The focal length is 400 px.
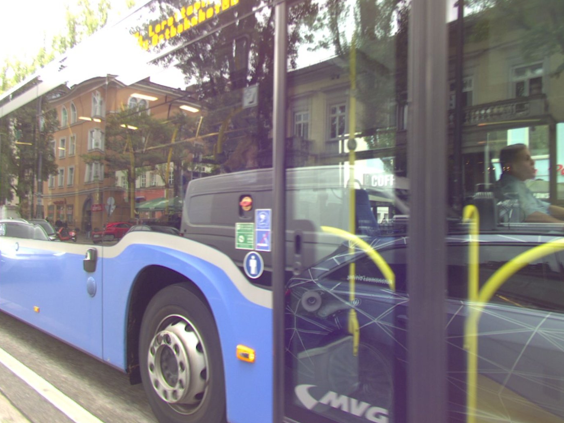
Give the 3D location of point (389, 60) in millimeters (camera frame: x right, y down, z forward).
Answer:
(446, -610, 1689)

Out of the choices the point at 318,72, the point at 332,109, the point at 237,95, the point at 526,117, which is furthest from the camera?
the point at 526,117

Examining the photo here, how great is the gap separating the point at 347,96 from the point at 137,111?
1524 mm

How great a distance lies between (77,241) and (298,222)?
84.9 inches

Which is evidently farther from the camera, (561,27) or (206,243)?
(206,243)

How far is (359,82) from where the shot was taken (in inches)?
61.6

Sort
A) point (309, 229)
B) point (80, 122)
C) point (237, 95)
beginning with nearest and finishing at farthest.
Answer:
point (237, 95) < point (309, 229) < point (80, 122)

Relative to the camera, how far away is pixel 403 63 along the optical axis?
59.2 inches

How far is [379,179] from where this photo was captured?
1540mm

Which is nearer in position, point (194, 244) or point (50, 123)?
point (50, 123)

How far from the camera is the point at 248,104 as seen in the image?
1999mm

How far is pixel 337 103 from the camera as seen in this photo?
1.56 m

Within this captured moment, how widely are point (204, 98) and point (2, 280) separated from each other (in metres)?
5.90

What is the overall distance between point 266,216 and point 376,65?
0.81m

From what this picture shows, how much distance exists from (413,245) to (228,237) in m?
2.80

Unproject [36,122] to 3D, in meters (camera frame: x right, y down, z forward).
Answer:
(-2.54, -0.89, 4.16)

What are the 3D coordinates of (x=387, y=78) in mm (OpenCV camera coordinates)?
(390, -477, 1491)

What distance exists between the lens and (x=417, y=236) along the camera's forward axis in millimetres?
3925

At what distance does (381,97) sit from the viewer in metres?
1.51

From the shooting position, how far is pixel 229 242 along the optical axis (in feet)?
18.7

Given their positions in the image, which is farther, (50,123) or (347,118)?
(50,123)

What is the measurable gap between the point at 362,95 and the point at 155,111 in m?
1.58

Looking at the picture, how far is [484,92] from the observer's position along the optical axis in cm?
313
